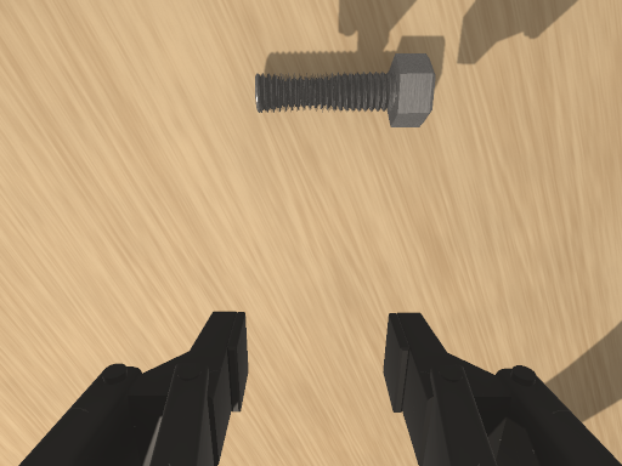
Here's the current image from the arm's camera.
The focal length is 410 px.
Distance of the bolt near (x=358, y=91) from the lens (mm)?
Roughly 206 mm.
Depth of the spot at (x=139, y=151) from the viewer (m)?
Somewhere near 0.238 m.
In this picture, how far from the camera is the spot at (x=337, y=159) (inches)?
I'd say 9.5 in.
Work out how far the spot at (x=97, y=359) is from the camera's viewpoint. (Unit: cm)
Somewhere near 29.4 cm.
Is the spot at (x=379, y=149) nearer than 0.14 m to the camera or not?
No.
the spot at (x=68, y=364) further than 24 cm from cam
Yes.
